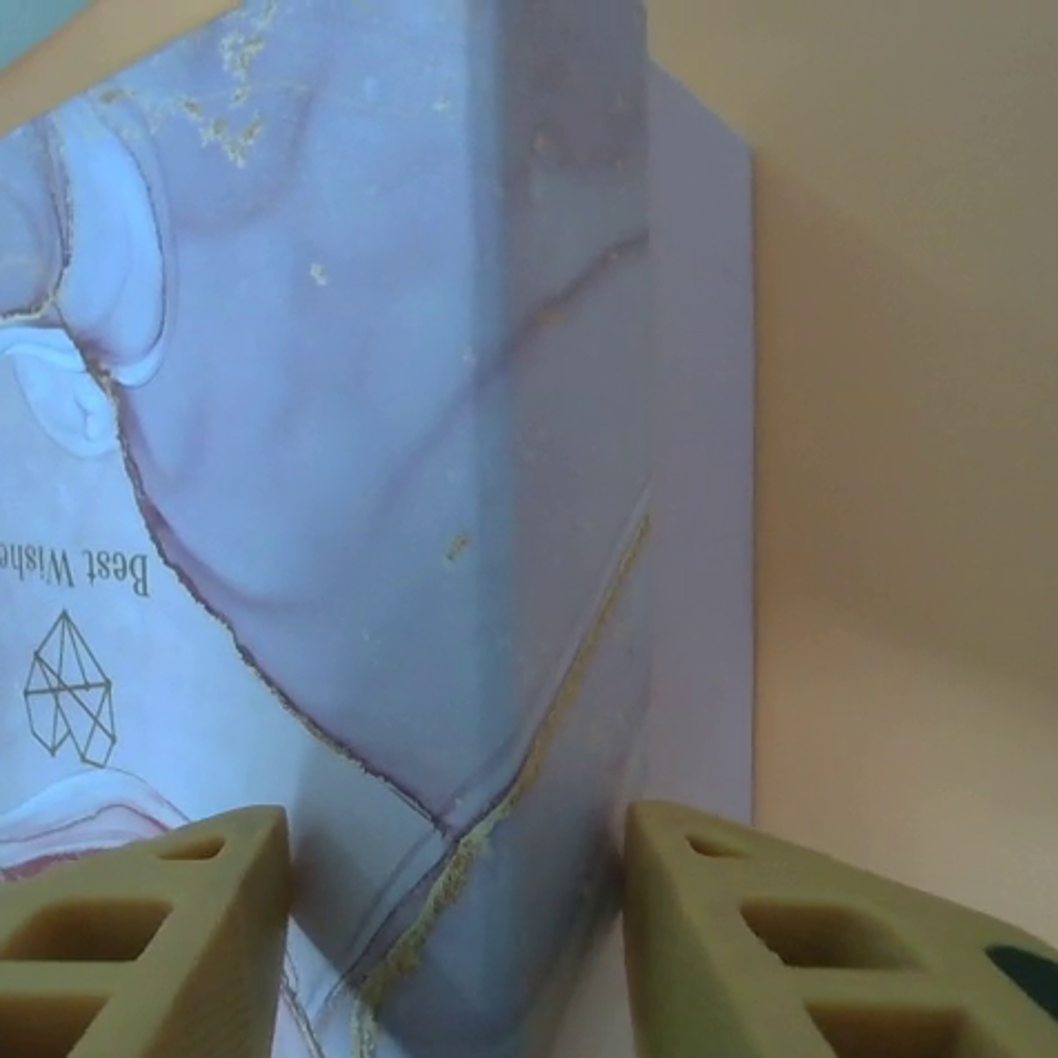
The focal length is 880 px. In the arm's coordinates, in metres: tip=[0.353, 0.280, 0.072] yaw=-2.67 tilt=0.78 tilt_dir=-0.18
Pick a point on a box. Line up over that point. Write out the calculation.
Box: pixel (258, 376)
Going straight down, the gripper lands at: (459, 844)
Offset right in the image ~ -0.015 m
Offset up in the image ~ 0.050 m
Image right, in the arm's axes = (cos(yaw), sin(yaw)) = (cos(-2.67), sin(-2.67)) = (-0.891, -0.454)
Image up, in the arm's axes = (-sin(yaw), cos(yaw)) = (0.454, -0.891)
Move = offset right * image right + offset up * image up = -0.015 * (-0.891, -0.454) + 0.050 * (0.454, -0.891) = (0.036, -0.038) m
Target = tip + move = (0.353, 0.280) + (0.036, -0.038) = (0.389, 0.242) m
Length of the move = sqrt(0.036**2 + (-0.038)**2) = 0.052 m
Lined up before the move (within 0.02 m)? 0.052 >= 0.02, so no
